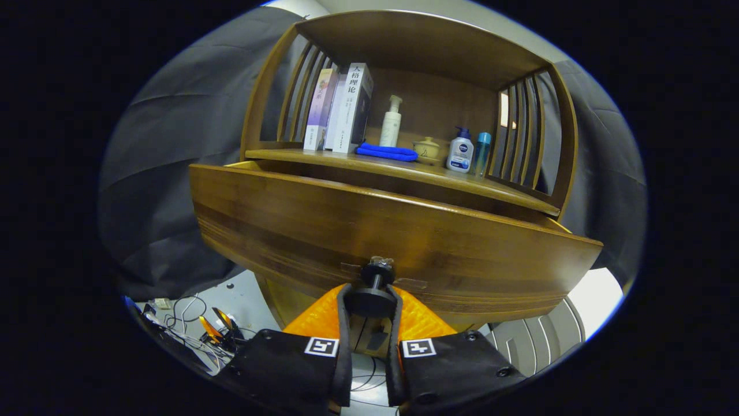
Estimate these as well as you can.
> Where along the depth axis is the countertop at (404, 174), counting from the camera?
22.4 cm from the camera.
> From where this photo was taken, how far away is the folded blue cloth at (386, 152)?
Roughly 39.1 cm.
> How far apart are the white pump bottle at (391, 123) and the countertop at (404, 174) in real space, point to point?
About 28.4 cm.
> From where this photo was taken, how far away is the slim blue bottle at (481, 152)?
About 42.0 cm.
